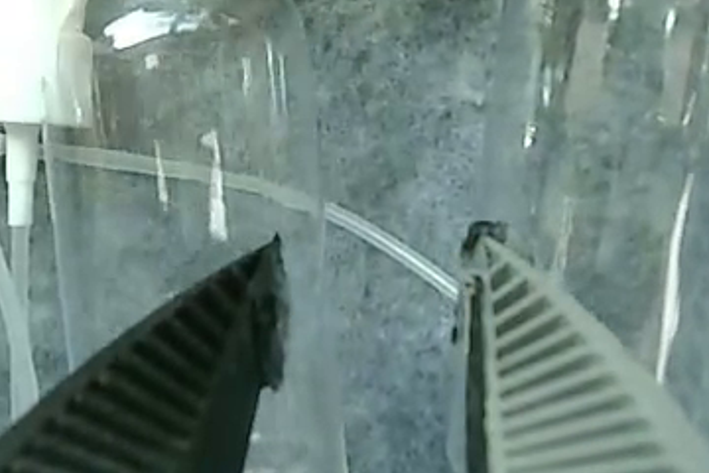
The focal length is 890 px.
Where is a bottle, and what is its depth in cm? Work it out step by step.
Pixel: (182, 166)
Edges: (57, 244), (322, 221)
Span in pixels = sqrt((322 - 57)^2 + (244 - 221)^2) = 266 px
True span: about 5.0 cm
Distance = focal length * true span / span in pixels = 890 * 5.0 / 266 = 16.7 cm
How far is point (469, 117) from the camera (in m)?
0.158
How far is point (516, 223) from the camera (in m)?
0.158
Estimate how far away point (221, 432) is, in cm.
10.5
